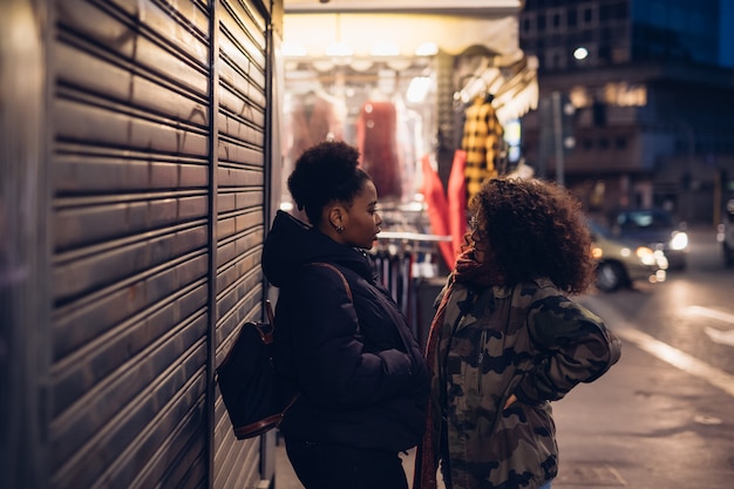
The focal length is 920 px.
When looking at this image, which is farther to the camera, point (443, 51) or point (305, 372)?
point (443, 51)

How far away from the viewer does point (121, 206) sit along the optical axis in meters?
2.11

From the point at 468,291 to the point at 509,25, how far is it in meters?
4.67

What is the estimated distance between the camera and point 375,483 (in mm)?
2854

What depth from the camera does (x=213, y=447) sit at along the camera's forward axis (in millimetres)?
3391

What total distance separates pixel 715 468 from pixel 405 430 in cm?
441

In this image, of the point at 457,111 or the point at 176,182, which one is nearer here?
the point at 176,182

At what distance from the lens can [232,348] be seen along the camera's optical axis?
2980 mm

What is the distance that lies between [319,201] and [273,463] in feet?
9.47

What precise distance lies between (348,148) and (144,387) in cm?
109

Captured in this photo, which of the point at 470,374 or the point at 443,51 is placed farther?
the point at 443,51

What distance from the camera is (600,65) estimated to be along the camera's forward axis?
220ft

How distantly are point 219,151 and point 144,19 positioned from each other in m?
1.18

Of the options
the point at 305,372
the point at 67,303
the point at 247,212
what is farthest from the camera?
the point at 247,212

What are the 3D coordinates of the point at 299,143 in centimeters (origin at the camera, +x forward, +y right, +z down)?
(870, -64, -96)

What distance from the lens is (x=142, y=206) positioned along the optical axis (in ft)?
7.59

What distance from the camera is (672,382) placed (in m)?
9.66

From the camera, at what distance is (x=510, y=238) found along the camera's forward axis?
3207 millimetres

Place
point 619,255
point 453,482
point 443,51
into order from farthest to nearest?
point 619,255 > point 443,51 > point 453,482

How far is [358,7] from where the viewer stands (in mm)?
7371

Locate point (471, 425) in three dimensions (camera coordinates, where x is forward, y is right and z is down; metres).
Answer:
(3.17, 0.36, 0.62)

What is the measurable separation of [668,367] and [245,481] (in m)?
7.36

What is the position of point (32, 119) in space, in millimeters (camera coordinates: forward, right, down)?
(1471, -536, -201)
